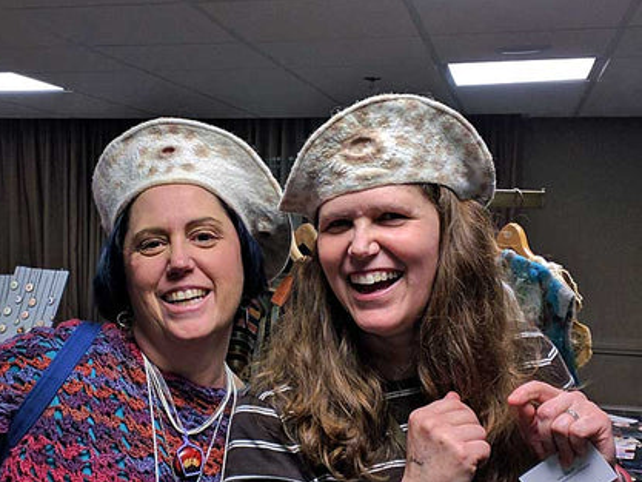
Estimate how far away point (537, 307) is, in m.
2.061
